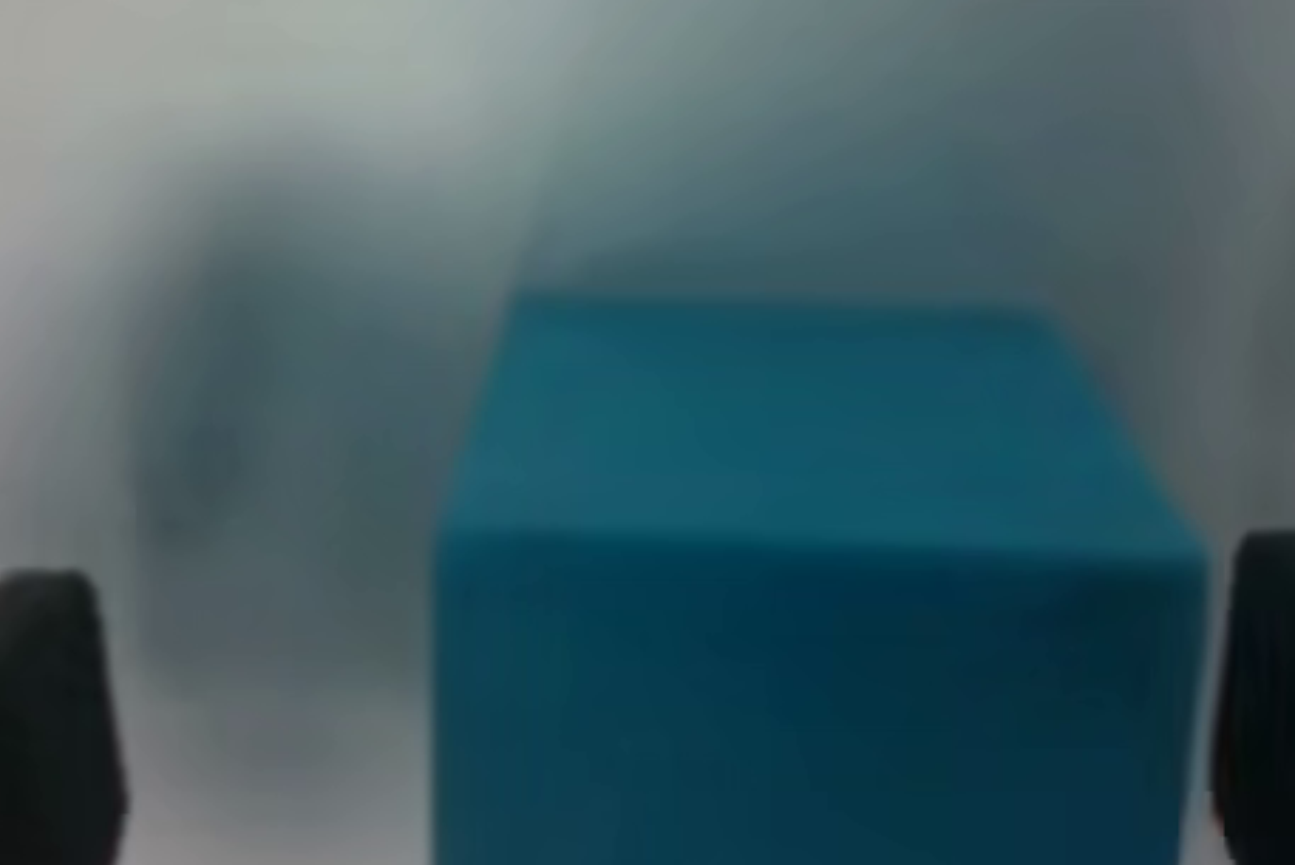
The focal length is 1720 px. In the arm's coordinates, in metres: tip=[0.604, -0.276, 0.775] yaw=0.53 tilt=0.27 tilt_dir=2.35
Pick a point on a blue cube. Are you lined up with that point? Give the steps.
Blue cube: at (817, 596)
Spot straight below the gripper: (631, 633)
Gap right in the picture ≈ 0.011 m
Gap up in the picture ≈ 0.011 m
Picture right, in the arm's axes = (cos(yaw), sin(yaw)) = (cos(0.53), sin(0.53)) = (0.863, 0.506)
Picture up, in the arm's axes = (-sin(yaw), cos(yaw)) = (-0.506, 0.863)
Move = gap right × picture right + gap up × picture up = 0.011 × (0.863, 0.506) + 0.011 × (-0.506, 0.863) = (0.004, 0.015) m
Target = tip + move = (0.604, -0.276) + (0.004, 0.015) = (0.608, -0.261) m
Length of the move = √(0.004² + 0.015²) = 0.016 m
Lined up (within 0.02 m)? 0.016 < 0.02, so yes
